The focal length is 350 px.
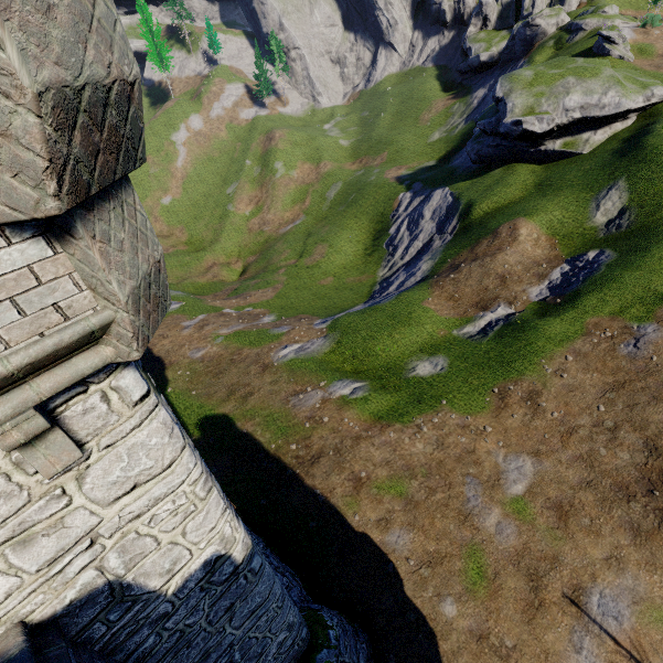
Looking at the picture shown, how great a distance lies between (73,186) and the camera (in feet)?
7.07

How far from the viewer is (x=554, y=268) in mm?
24859

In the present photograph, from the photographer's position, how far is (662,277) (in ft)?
64.1

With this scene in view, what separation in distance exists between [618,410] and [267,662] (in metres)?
17.0

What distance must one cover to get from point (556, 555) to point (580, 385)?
26.6ft

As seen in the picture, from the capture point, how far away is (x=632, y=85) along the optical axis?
29271 mm

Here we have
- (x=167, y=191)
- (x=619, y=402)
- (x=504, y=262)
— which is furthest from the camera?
(x=167, y=191)

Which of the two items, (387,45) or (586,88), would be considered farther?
(387,45)

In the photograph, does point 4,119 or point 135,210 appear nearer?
point 4,119

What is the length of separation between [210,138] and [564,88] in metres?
58.9

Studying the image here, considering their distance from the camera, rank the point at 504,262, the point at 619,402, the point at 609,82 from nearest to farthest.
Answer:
the point at 619,402
the point at 504,262
the point at 609,82

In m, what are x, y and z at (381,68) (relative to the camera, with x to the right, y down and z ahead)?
(9.99, -52.74, 69.64)

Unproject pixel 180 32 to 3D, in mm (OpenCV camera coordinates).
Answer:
(-30982, -61425, 71289)

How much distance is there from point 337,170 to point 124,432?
2403 inches

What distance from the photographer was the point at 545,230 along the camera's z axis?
89.8 ft

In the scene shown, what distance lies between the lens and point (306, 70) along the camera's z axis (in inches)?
2789

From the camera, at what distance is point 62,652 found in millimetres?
3751

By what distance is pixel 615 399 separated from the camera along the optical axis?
16520mm

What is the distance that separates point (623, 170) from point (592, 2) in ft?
135

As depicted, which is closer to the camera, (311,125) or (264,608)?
(264,608)

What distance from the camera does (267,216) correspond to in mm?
57007

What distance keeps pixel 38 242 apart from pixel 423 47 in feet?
281

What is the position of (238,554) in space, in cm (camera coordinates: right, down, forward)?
(-159, 383, 617)
